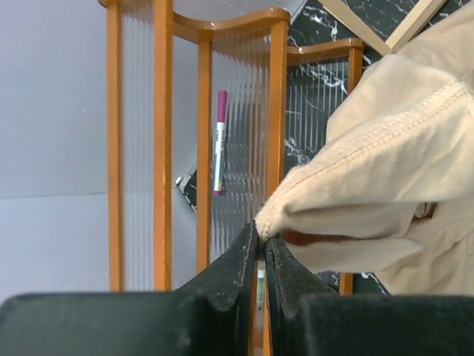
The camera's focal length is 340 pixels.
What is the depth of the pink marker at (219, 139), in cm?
45.3
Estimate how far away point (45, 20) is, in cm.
38.3
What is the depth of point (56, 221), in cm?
55.2
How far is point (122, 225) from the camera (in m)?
0.376
